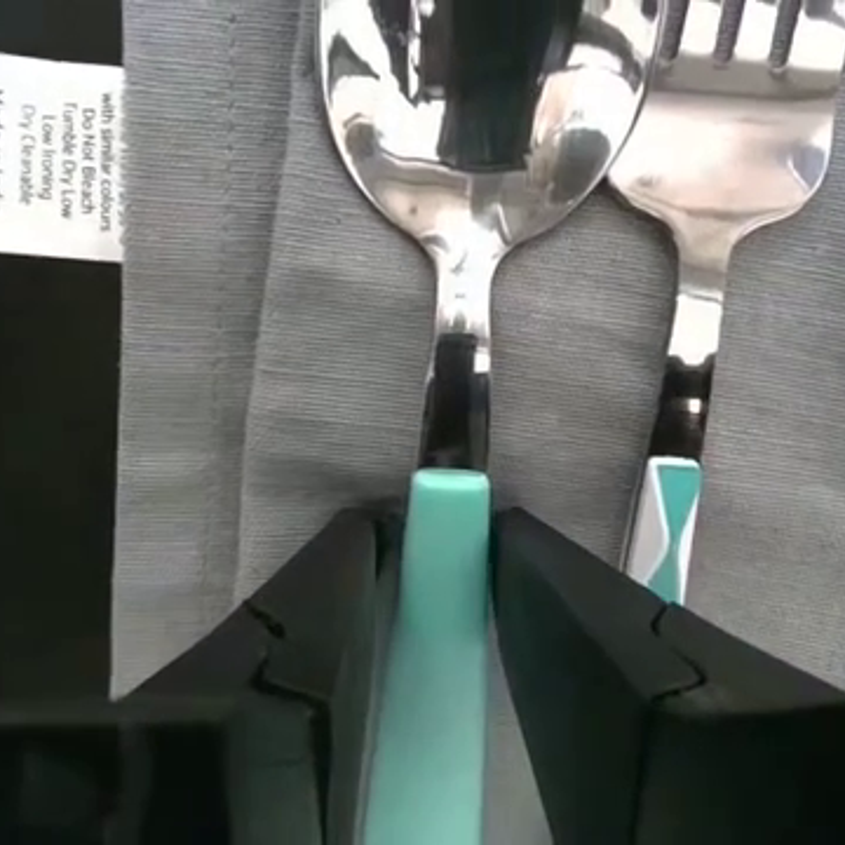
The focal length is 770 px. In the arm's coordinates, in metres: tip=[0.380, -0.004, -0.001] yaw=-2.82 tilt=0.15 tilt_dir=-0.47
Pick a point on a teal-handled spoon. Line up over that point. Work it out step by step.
Teal-handled spoon: pixel (480, 142)
Going straight down, the gripper lands at: (447, 547)
Offset right in the picture ≈ 0.003 m
Offset up in the picture ≈ 0.055 m
Picture right, in the arm's axes = (cos(yaw), sin(yaw)) = (cos(-2.82), sin(-2.82)) = (-0.949, -0.316)
Picture up, in the arm's axes = (-sin(yaw), cos(yaw)) = (0.316, -0.949)
Move = offset right · picture right + offset up · picture up = 0.003 · (-0.949, -0.316) + 0.055 · (0.316, -0.949) = (0.015, -0.053) m
Goal = tip + move = (0.380, -0.004) + (0.015, -0.053) = (0.395, -0.057) m
Length of the move = √(0.015² + (-0.053)²) = 0.055 m
Already lined up (within 0.02 m)? 0.055 ≥ 0.02, so no
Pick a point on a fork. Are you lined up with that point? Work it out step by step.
Fork: pixel (733, 95)
Going straight down, the gripper lands at: (447, 547)
Offset right in the picture ≈ 0.033 m
Offset up in the picture ≈ 0.060 m
Picture right, in the arm's axes = (cos(yaw), sin(yaw)) = (cos(-2.82), sin(-2.82)) = (-0.949, -0.316)
Picture up, in the arm's axes = (-sin(yaw), cos(yaw)) = (0.316, -0.949)
Move = offset right · picture right + offset up · picture up = 0.033 · (-0.949, -0.316) + 0.060 · (0.316, -0.949) = (-0.012, -0.067) m
Goal = tip + move = (0.380, -0.004) + (-0.012, -0.067) = (0.368, -0.071) m
Length of the move = √((-0.012)² + (-0.067)²) = 0.068 m
Lined up (within 0.02 m)? 0.068 ≥ 0.02, so no
